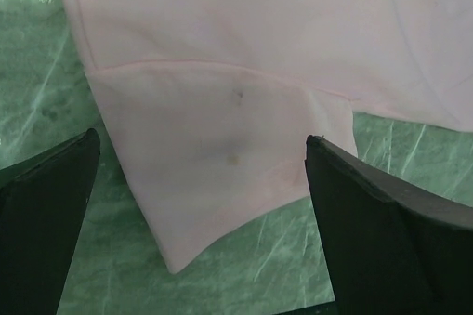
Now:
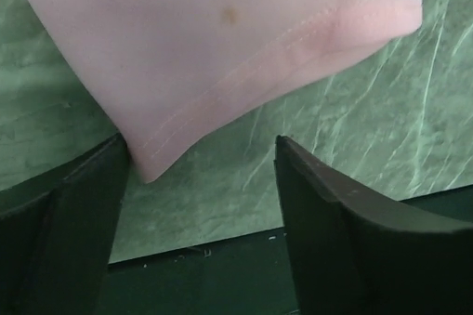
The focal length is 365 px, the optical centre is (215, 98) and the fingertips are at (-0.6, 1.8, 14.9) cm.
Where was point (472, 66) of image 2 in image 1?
[419, 180]
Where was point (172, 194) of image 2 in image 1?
[204, 284]
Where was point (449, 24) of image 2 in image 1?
[395, 153]
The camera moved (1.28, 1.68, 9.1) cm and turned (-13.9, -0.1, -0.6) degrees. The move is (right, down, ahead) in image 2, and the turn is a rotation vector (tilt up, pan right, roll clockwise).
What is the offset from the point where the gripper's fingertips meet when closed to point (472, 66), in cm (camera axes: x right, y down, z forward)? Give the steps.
Same point in image 1: (419, 180)
Lens distortion: small
Corrected for the turn = (419, 180) rotated by (13.9, 0.1, 0.6) degrees = (414, 92)
Disparity in x = 414 − 472 = -58 px
Pixels from centre = 414 − 215 = 199 px
Depth = (focal length × move right − pixels from centre × move ahead) / disparity = (365 × 1.28 − 199 × 9.1) / (-58) = (467.2 − 1810.9) / (-58) = -1343.7 / (-58) = 23.2 cm
Right of the camera ≈ 16.6 cm
Down from the camera ≈ -2.0 cm
From the fingertips = (right, down, depth) − fingertips = (16.6, -2.0, 23.2) − (-0.6, 1.8, 14.9) = (17.2, -3.8, 8.3) cm
Would the fingertips close on that exact spot? no
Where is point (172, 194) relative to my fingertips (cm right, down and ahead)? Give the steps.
Same point in image 1: (204, 284)
Lens distortion: small
Corrected for the turn = (204, 284) rotated by (13.9, 0.1, 0.6) degrees = (204, 183)
Disparity in x = 204 − 172 = 32 px
Pixels from centre = 204 − 215 = -11 px
Depth = (focal length × move right − pixels from centre × move ahead) / disparity = (365 × 1.28 − (-11) × 9.1) / 32 = (467.2 − (-100.1)) / 32 = 567.3 / 32 = 17.7 cm
Right of the camera = (x − centre x) × depth / focal length = (172 − 215) × 17.7 / 365 = -2.1 cm
Down from the camera = (y − centre y) × depth / focal length = (194 − 98) × 17.7 / 365 = 4.7 cm
From the fingertips = (right, down, depth) − fingertips = (-2.1, 4.7, 17.7) − (-0.6, 1.8, 14.9) = (-1.5, 2.9, 2.8) cm
Would the fingertips close on that exact spot? no
